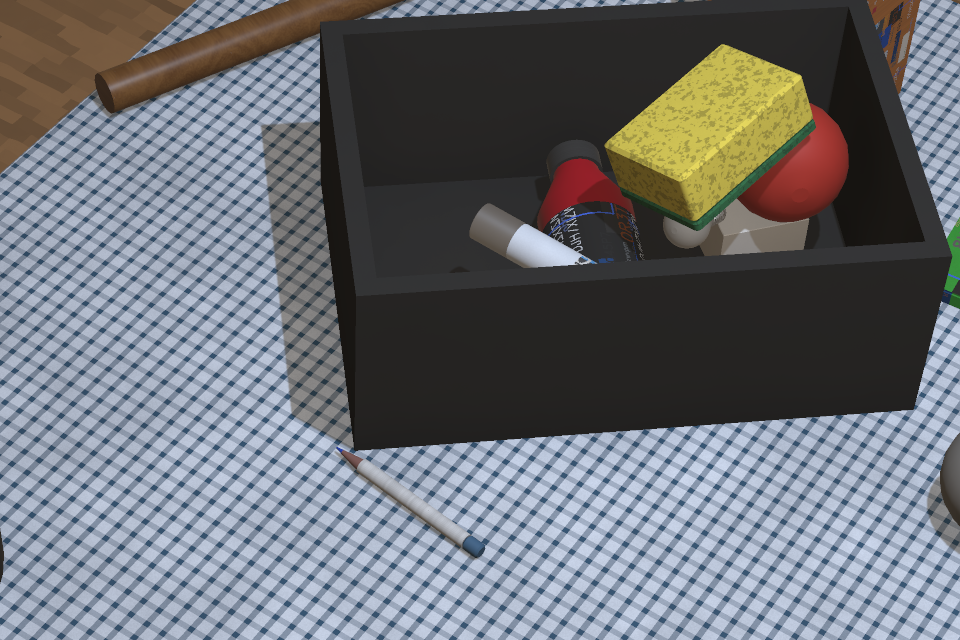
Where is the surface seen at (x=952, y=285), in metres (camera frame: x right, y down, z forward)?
(0.261, -0.019, 1.483)

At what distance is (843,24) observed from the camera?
4.845 ft

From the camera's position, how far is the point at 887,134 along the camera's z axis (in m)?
1.407

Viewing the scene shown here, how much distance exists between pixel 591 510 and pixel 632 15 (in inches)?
10.82

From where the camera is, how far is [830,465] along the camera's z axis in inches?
55.35

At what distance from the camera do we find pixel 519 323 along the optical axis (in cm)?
134.0

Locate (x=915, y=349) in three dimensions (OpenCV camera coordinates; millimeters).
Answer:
(227, 15, 1396)

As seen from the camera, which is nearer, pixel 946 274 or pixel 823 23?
pixel 946 274

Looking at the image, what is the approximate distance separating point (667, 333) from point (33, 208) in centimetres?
38.1

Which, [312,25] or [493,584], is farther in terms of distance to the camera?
[312,25]

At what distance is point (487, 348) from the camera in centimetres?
135.2

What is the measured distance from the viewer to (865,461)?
1.409 metres

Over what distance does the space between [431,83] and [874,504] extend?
13.09 inches

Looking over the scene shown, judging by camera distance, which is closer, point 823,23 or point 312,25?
point 823,23

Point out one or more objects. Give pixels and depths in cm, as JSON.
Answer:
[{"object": "sponge", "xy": [710, 136], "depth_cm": 137.2}]

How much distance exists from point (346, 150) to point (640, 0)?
13.14 inches

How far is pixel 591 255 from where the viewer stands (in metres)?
1.423

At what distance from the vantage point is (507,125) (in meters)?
1.502
